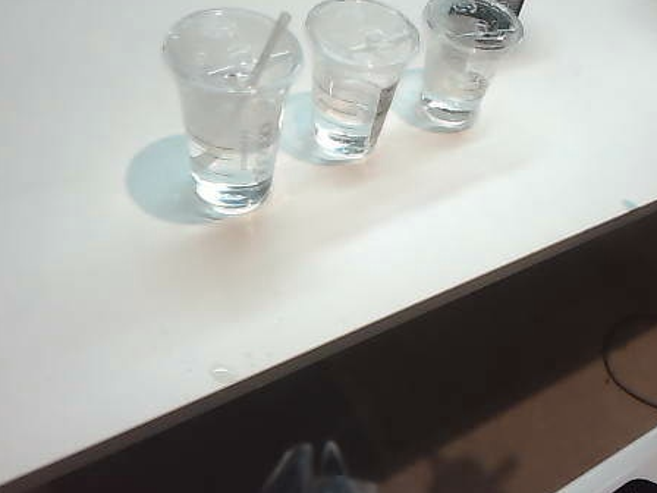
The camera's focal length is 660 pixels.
What's the camera's distance to the point at x=96, y=308? Use millimeters.
506 millimetres
Which is the closer of the two, the point at x=151, y=414 or the point at x=348, y=429?
the point at x=151, y=414
What's the depth of the straw @ x=269, y=46 in this frame? Use millimeters.
483 millimetres
camera to the point at x=380, y=41 distance pls
Use millimeters.
549 millimetres
Estimate depth: the point at x=336, y=84. Use millimeters.
552 millimetres
